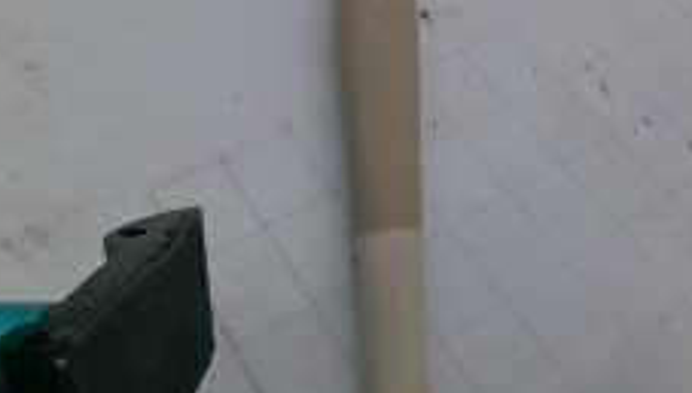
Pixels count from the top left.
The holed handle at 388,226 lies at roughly 16.3 cm from the camera.
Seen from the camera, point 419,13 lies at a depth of 20.7 cm.
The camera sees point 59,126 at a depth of 17.9 cm.
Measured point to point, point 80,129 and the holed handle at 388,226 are 8.4 cm apart.
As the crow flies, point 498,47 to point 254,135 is 8.0 cm.
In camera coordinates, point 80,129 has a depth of 17.9 cm.
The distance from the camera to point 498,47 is 20.1 cm.
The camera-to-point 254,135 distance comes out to 17.9 cm.
